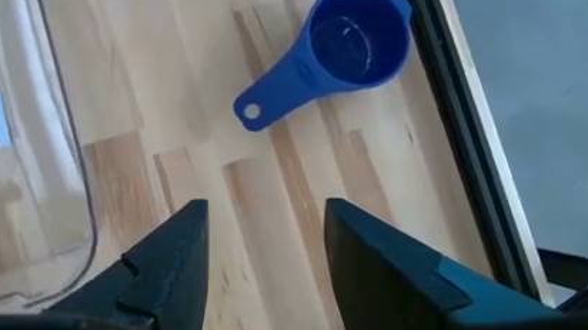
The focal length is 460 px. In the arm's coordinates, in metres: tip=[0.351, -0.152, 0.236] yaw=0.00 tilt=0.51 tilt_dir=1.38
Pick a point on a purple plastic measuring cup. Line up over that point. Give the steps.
Purple plastic measuring cup: pixel (343, 50)
Spot straight below the gripper: (210, 207)
Gap right in the picture ≈ 0.104 m
Gap up in the picture ≈ 0.124 m
Picture right, in the arm's axes = (cos(yaw), sin(yaw)) = (cos(0.00), sin(0.00)) = (1.000, 0.000)
Picture up, in the arm's axes = (-sin(yaw), cos(yaw)) = (0.000, 1.000)
Move = gap right × picture right + gap up × picture up = 0.104 × (1.000, 0.000) + 0.124 × (0.000, 1.000) = (0.104, 0.124) m
Target = tip + move = (0.351, -0.152) + (0.104, 0.124) = (0.455, -0.028) m
Distance to move = √(0.104² + 0.124²) = 0.162 m
Already lined up (within 0.02 m)? 0.162 ≥ 0.02, so no
